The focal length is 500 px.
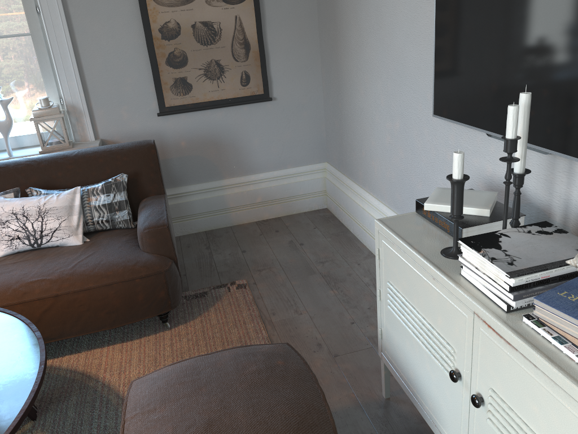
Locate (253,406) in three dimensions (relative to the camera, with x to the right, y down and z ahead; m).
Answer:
(-0.10, 0.53, 1.38)

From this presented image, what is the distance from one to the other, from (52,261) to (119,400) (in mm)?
762

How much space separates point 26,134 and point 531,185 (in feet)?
9.78

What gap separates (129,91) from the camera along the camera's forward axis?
10.7ft

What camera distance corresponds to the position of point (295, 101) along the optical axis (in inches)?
141

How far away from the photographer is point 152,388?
1.51 m

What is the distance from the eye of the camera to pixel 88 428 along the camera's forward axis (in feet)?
6.39

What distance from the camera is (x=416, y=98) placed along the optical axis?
2326mm

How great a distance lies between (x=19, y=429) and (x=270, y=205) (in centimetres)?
222

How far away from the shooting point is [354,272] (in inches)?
115

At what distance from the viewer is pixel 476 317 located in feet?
3.93

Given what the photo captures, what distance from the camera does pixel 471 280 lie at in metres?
1.27

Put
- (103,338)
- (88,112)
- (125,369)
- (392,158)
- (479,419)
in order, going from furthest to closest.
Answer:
1. (88,112)
2. (392,158)
3. (103,338)
4. (125,369)
5. (479,419)

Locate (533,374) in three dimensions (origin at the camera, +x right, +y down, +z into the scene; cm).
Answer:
(50, 33, 103)

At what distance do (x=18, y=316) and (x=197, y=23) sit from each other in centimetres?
214

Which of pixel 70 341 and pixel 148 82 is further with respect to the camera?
pixel 148 82

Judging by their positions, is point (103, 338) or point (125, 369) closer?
point (125, 369)

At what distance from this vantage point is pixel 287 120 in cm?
362

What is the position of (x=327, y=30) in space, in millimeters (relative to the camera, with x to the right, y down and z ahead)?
(254, -1205, 3291)

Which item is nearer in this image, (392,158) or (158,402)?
(158,402)

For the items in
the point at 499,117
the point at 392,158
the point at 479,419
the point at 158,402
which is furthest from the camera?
the point at 392,158

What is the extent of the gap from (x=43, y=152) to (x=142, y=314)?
1.37 metres

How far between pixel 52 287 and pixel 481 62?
2.01 m
